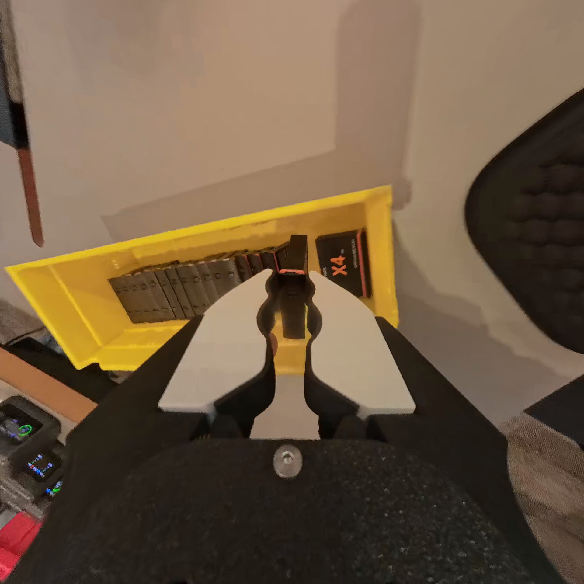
Input: For the battery at (292, 303) and the yellow bin at (79, 303), whose distance to the camera is larger?
A) the battery B) the yellow bin
Output: B
Input: how far is it the yellow bin at (79, 303) to the battery at (292, 303)
A) 13.0cm B) 22.8cm C) 7.4cm
Output: B
Input: camera to point (134, 287) distance pls
A) 25.3cm B) 49.8cm
Output: A
Input: depth of point (444, 569)
A) 5.4cm B) 3.7cm
Output: B
